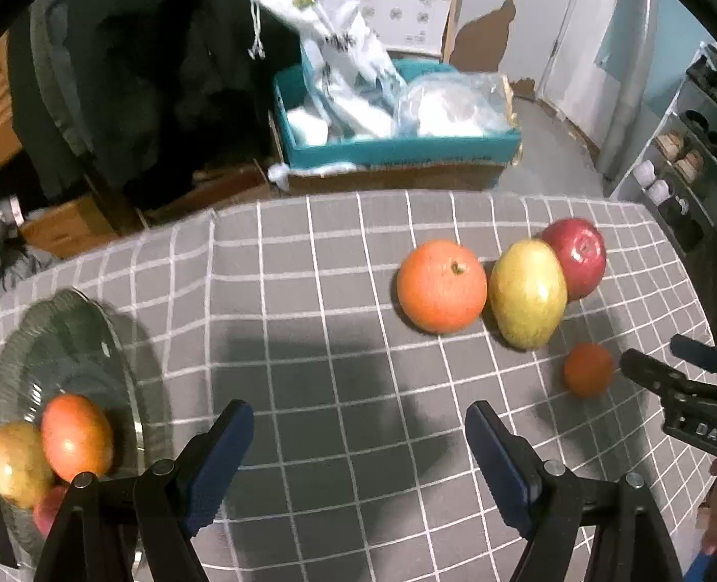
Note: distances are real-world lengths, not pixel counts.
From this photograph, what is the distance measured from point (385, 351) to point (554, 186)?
3.561ft

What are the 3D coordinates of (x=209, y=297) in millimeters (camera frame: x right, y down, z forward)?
(-103, 3, 199)

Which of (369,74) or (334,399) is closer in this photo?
(334,399)

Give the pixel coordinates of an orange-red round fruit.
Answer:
[76, 435]

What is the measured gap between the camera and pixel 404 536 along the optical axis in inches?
5.83

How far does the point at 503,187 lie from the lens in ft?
2.89

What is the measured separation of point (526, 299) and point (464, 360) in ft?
0.21

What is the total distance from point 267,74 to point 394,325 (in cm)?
44.7

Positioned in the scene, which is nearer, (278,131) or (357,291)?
(357,291)

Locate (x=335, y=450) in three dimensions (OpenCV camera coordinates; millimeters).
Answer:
(-14, 96, 172)

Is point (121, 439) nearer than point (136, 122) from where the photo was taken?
Yes

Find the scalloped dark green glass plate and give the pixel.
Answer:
(79, 331)

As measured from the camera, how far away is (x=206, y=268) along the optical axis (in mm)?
212

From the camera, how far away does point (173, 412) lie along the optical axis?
0.17 m

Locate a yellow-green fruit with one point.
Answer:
(15, 464)

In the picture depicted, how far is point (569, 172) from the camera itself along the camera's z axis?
1.01m

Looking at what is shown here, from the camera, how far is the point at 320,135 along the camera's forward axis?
1.334 feet

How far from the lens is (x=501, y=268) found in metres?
0.21

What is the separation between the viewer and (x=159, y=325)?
0.665ft

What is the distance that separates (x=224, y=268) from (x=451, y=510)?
23.2cm
